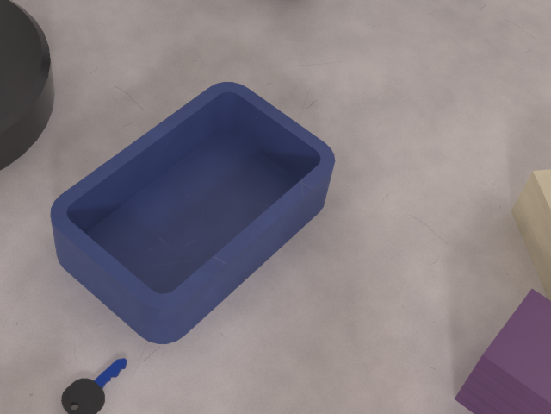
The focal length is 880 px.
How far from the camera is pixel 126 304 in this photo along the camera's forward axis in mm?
420

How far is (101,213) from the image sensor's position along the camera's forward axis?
464mm

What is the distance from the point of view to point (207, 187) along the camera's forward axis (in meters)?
0.49

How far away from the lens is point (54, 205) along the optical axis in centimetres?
43.2

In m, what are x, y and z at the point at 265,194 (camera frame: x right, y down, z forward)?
(-0.006, -0.007, 0.491)

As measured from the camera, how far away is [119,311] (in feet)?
1.42

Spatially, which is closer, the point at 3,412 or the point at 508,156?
the point at 3,412

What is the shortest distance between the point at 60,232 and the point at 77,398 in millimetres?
79

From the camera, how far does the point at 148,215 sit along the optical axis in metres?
0.47

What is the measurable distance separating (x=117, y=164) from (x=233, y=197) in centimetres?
7.0

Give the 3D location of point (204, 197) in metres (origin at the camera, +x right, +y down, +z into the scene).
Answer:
(-0.039, -0.005, 0.486)

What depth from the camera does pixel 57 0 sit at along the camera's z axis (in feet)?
1.88

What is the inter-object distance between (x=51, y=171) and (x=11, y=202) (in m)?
0.03

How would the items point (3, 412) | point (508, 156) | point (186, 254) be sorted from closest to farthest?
point (3, 412) < point (186, 254) < point (508, 156)

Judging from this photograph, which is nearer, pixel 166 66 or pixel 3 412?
pixel 3 412

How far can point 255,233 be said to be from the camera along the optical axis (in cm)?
43.6

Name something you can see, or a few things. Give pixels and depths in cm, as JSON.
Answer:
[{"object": "tray", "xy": [191, 210], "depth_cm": 47.9}]

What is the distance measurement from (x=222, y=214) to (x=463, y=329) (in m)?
0.14
